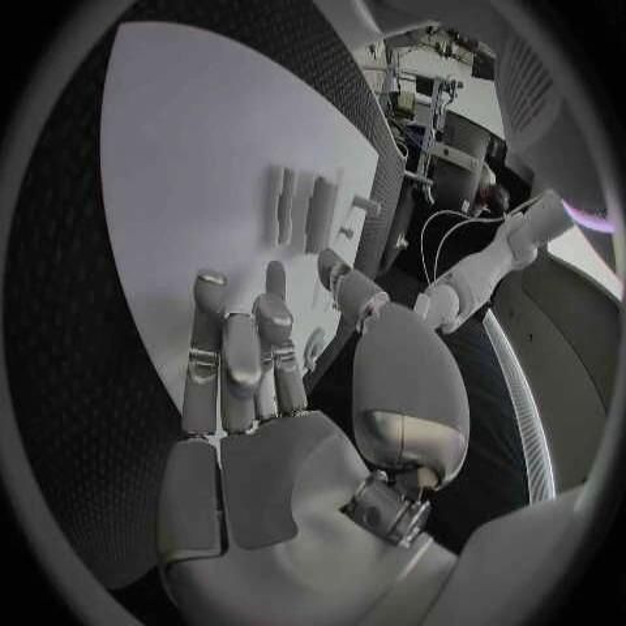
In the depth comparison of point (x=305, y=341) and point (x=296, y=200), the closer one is point (x=296, y=200).
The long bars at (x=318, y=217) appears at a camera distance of 6 inches.
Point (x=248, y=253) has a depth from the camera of 5 inches.
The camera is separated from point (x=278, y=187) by 5 inches.
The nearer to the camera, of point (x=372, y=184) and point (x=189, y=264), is point (x=189, y=264).
